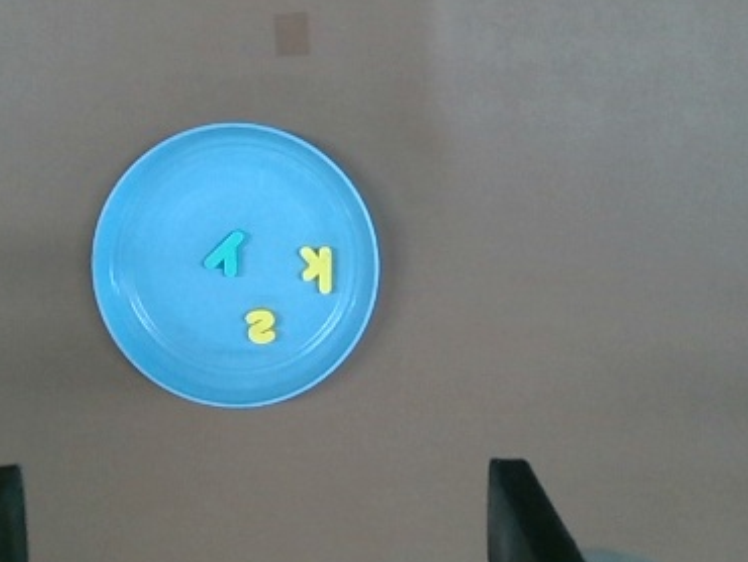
Q: I'd like to know the width of the plate.
A: 201 mm
Q: How far away from the viewer does the plate sit?
A: 559 mm
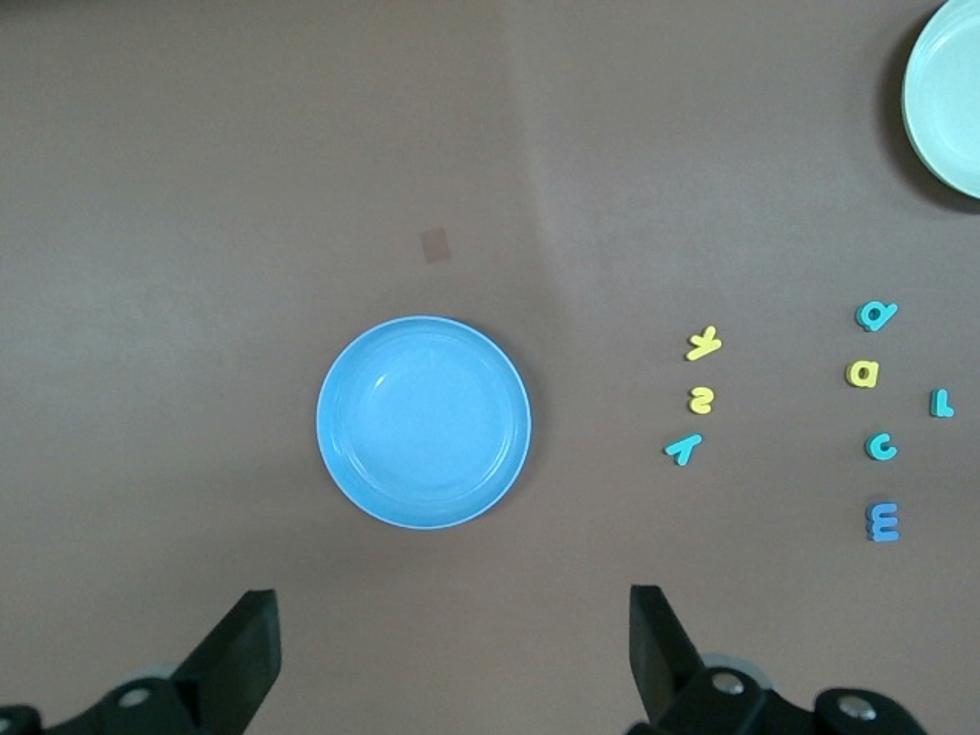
Q: I'd like to know the width of the blue plate.
A: 201 mm
Q: How far away from the viewer does the blue plate sit?
A: 567 mm
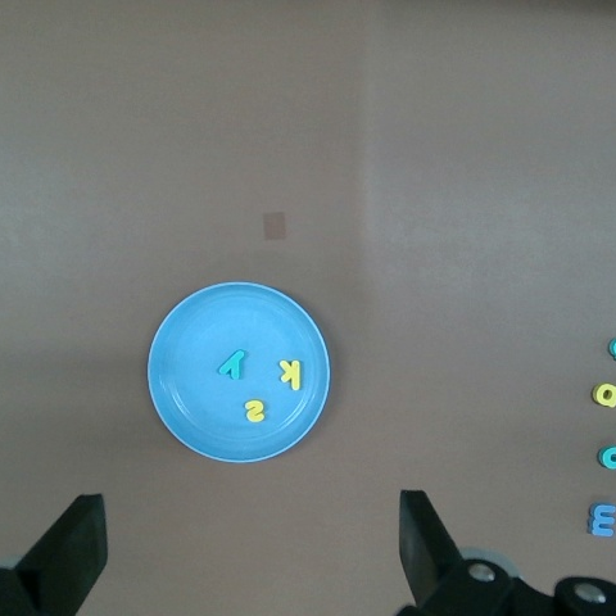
Q: How far away from the viewer does the blue plate sit?
A: 561 mm
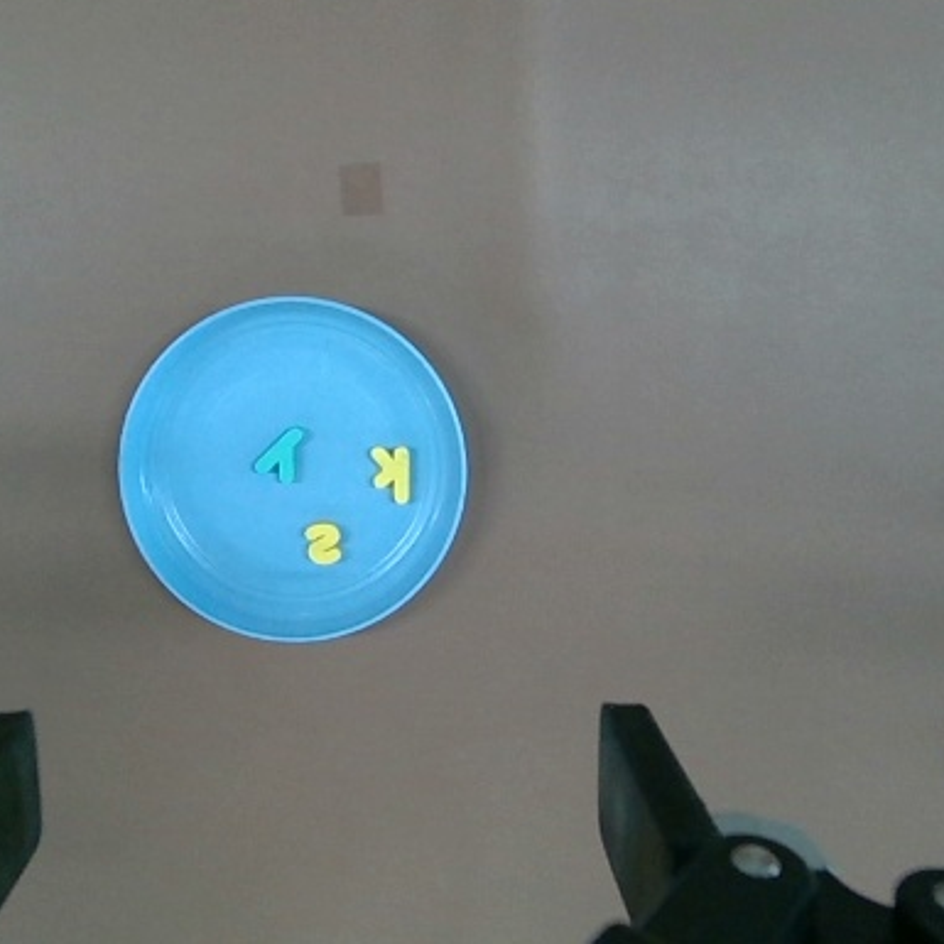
Q: How far away from the viewer does the blue plate sit?
A: 557 mm
